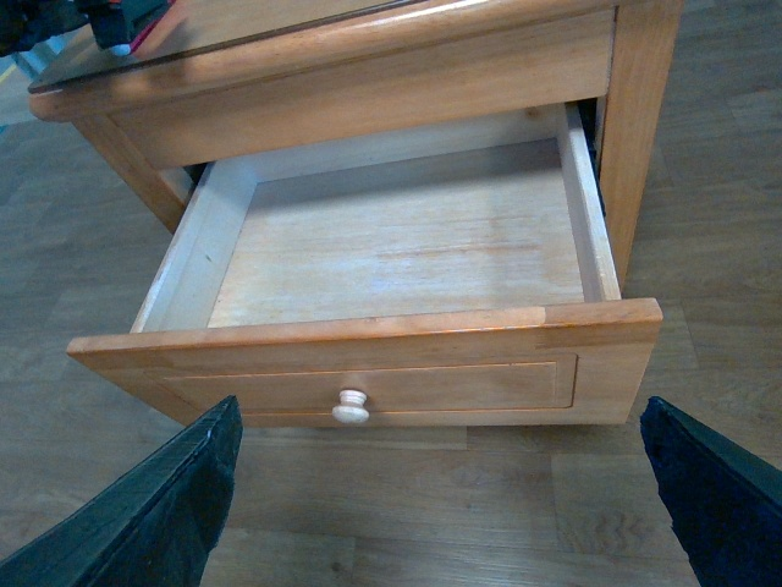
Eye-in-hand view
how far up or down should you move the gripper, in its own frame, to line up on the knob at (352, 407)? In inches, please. 6.1 inches down
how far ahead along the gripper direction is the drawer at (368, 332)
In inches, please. around 6.0 inches
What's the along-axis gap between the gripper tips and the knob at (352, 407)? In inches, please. around 6.6 inches
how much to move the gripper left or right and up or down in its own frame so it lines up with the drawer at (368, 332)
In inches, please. 0.9 inches left / 3.3 inches down
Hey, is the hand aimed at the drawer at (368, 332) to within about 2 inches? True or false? false
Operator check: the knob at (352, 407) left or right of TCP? left
